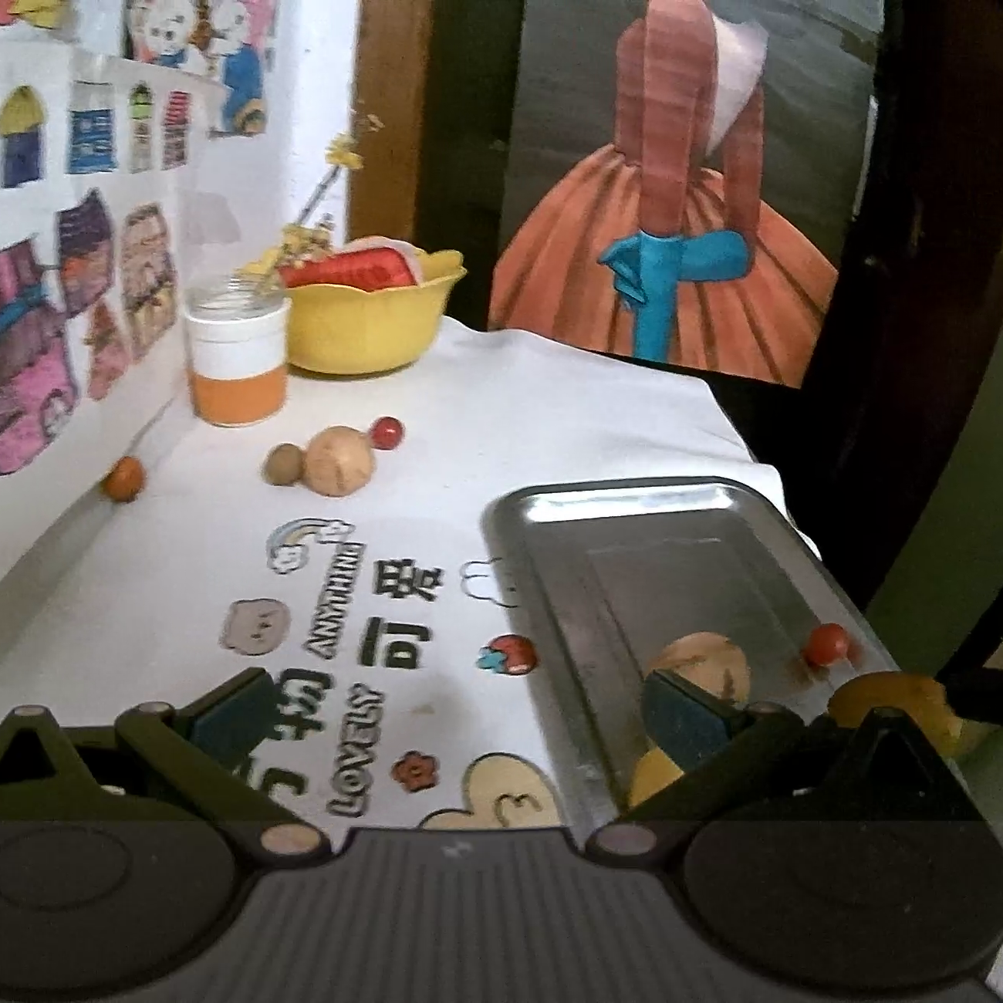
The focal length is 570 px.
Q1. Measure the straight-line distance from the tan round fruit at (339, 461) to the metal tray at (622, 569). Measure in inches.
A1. about 7.2 inches

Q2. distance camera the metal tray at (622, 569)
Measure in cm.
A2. about 32.6 centimeters

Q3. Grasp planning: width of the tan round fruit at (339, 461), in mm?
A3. about 44 millimeters

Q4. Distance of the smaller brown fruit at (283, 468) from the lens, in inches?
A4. about 14.0 inches

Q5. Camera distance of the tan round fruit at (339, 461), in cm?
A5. about 34.4 centimeters

